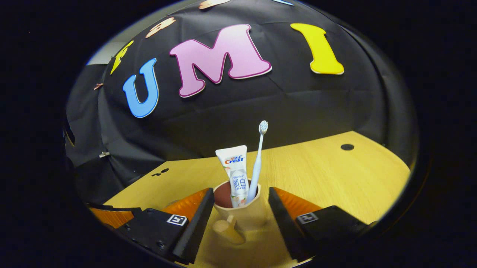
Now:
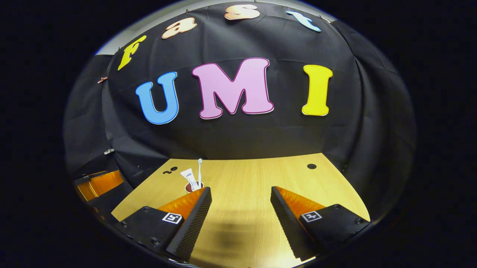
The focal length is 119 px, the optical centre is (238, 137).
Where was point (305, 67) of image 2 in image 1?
[292, 25]
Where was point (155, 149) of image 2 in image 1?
[150, 150]
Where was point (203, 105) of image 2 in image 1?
[182, 81]
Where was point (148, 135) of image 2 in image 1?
[139, 134]
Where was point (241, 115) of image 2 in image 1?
[230, 82]
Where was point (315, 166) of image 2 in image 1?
[352, 146]
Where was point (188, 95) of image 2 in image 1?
[167, 76]
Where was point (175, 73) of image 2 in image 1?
[154, 59]
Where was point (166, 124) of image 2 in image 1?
[150, 115]
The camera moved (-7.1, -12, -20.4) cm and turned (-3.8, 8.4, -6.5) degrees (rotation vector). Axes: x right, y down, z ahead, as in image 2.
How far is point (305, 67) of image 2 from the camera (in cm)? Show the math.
Match in image 1: (292, 25)
Lens distortion: too large to triangulate
Depth: about 40.7 cm
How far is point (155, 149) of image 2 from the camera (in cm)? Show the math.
Match in image 1: (150, 150)
Lens distortion: too large to triangulate
Depth: about 71.0 cm
